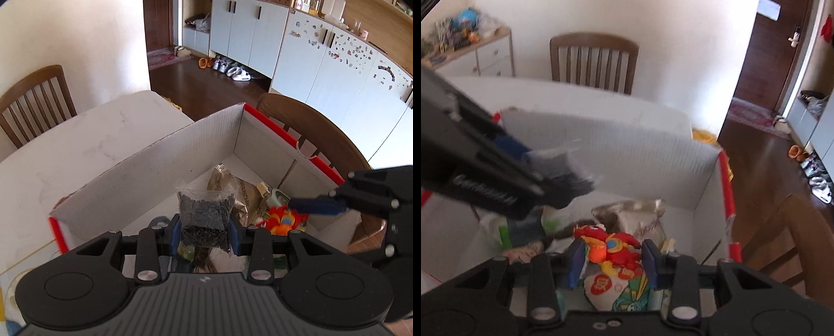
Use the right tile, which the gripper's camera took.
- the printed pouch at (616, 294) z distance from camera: 186mm
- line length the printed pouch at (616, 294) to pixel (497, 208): 137mm
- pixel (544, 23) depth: 1105mm
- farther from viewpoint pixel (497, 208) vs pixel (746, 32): pixel (746, 32)
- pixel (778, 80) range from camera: 2375mm
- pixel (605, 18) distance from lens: 1051mm
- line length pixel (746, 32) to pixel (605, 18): 701mm
